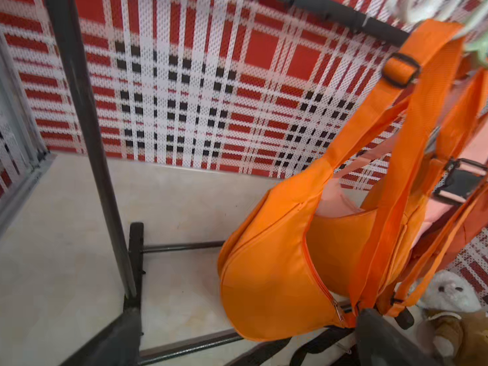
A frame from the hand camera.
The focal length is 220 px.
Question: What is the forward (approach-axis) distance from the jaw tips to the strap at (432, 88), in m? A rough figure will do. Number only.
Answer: 0.16

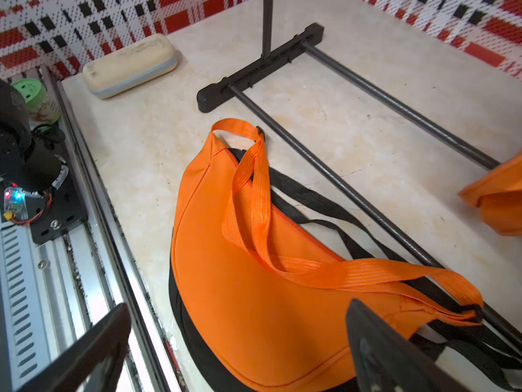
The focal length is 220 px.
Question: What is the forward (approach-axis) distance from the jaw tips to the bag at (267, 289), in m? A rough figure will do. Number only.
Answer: 0.11

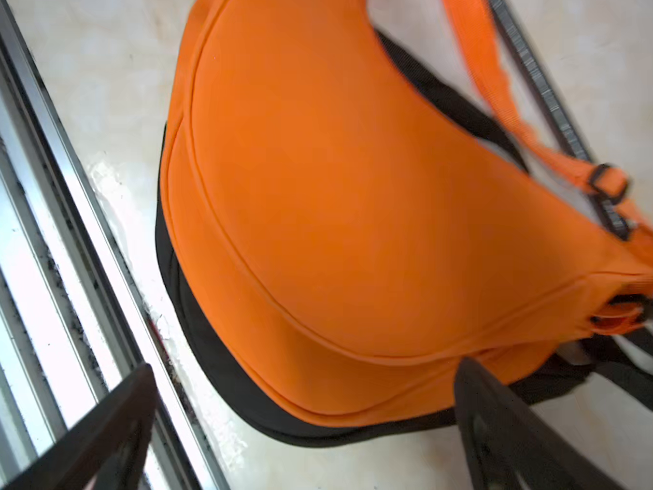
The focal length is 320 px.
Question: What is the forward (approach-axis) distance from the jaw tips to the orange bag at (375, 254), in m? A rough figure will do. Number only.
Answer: 0.09

